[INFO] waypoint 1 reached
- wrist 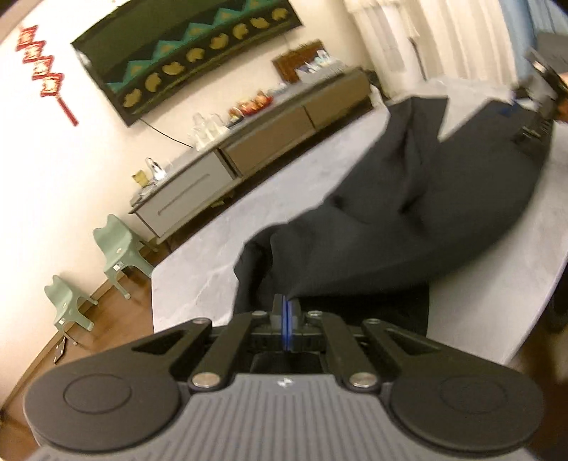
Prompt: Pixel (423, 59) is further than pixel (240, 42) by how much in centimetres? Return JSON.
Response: {"result_cm": 26}

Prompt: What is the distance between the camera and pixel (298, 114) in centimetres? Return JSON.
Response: {"result_cm": 153}

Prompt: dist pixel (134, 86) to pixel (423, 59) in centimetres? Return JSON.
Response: {"result_cm": 224}

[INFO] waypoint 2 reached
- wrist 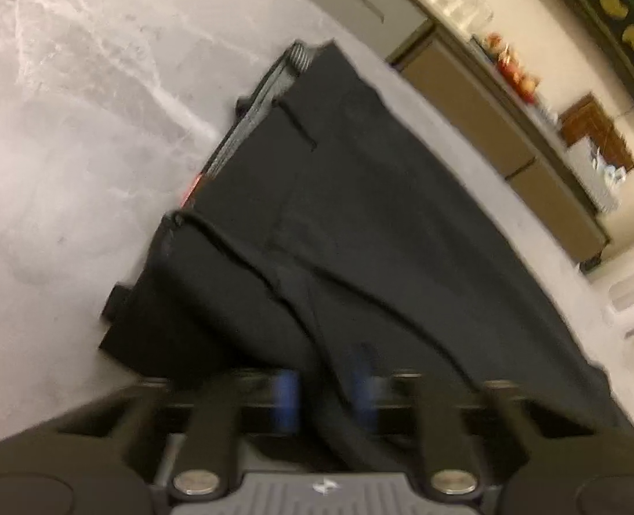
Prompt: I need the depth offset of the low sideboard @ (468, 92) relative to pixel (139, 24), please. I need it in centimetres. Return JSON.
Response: {"result_cm": 109}

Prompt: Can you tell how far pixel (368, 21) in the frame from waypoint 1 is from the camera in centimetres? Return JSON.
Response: {"result_cm": 140}

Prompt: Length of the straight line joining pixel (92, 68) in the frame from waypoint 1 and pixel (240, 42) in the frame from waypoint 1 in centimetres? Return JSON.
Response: {"result_cm": 100}

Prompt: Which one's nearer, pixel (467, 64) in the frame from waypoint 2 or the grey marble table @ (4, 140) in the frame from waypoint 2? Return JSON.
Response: {"result": "grey marble table @ (4, 140) in the frame from waypoint 2"}

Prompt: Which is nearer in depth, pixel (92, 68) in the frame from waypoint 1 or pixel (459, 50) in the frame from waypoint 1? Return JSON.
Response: {"result": "pixel (92, 68) in the frame from waypoint 1"}

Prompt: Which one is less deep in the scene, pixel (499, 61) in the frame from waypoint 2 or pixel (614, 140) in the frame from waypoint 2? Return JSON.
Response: {"result": "pixel (499, 61) in the frame from waypoint 2"}

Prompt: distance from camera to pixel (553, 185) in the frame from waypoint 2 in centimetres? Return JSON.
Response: {"result_cm": 148}

